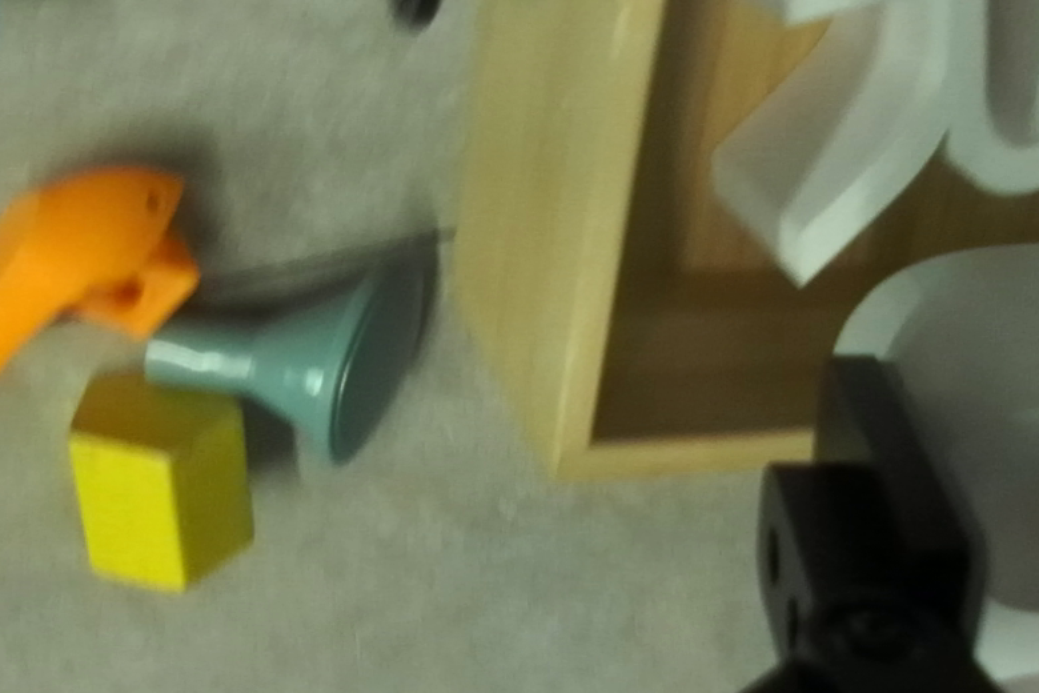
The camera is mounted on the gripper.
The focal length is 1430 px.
Sliding the orange toy straight sideways out of the frame, which way is the shorter trip, left or right?
Left
Which half of the picture would contain the yellow block @ column 159, row 479, right or left, after a flip that keeps the top and bottom edges where they are?
Right
